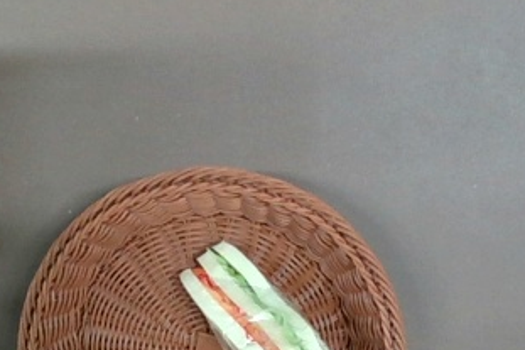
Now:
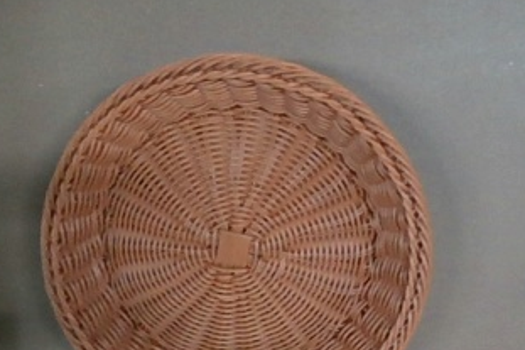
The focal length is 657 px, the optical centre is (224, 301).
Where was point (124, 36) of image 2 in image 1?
[111, 141]
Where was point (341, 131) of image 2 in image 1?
[321, 242]
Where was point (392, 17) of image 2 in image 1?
[368, 139]
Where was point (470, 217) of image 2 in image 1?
[437, 325]
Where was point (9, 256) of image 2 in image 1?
out of view
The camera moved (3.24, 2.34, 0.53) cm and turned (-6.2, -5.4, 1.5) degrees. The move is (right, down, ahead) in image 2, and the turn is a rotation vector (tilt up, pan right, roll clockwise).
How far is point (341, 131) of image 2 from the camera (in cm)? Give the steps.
Match in image 1: (321, 242)
Lens distortion: small
Corrected for the turn = (321, 242) rotated by (6.2, 5.4, -1.5) degrees = (385, 164)
Parallax in x = 385 − 341 = 44 px
Pixels from centre = 385 − 224 = 161 px
Depth = (focal length × move right − pixels from centre × move ahead) / parallax = (657 × 3.24 − 161 × 0.53) / 44 = (2128.68 − 85.33) / 44 = 2043.35 / 44 = 46.4 cm
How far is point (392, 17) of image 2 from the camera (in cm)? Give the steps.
Match in image 1: (368, 139)
Lens distortion: small
Corrected for the turn = (368, 139) rotated by (6.2, 5.4, -1.5) degrees = (435, 51)
Parallax in x = 435 − 392 = 43 px
Pixels from centre = 435 − 224 = 211 px
Depth = (focal length × move right − pixels from centre × move ahead) / parallax = (657 × 3.24 − 211 × 0.53) / 43 = (2128.68 − 111.83) / 43 = 2016.85 / 43 = 46.9 cm
